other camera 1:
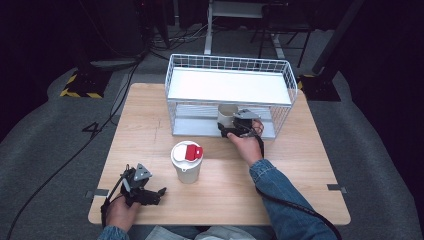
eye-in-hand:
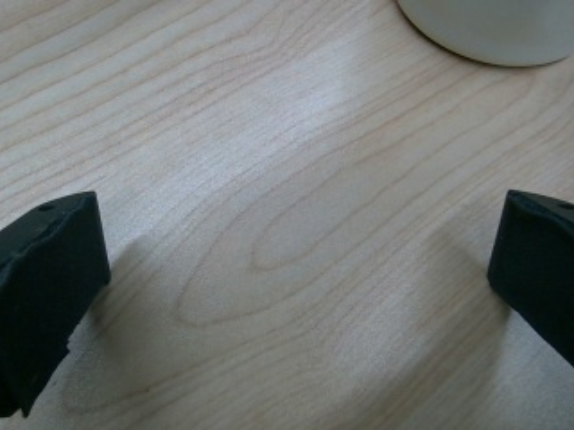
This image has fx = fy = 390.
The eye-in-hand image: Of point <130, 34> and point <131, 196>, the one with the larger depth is point <130, 34>.
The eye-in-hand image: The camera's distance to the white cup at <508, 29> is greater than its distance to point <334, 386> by 2.4 cm.
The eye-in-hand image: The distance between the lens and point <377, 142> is 11.4 cm.
